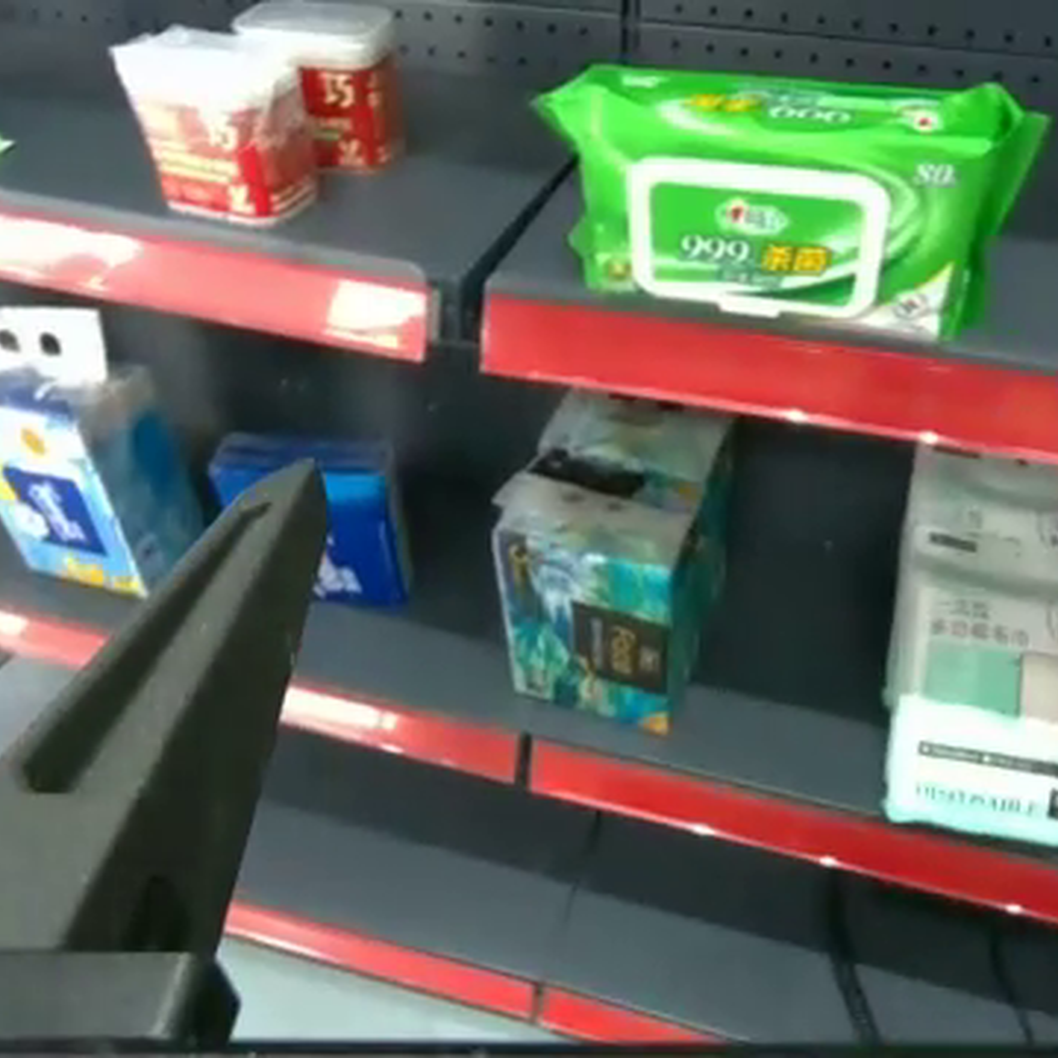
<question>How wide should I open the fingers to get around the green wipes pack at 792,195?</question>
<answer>4.2 in</answer>
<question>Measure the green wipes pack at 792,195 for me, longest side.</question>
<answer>7.4 in</answer>
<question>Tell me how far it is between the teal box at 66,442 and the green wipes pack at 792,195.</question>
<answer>23.5 in</answer>
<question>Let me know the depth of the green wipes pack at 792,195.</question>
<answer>16.4 in</answer>
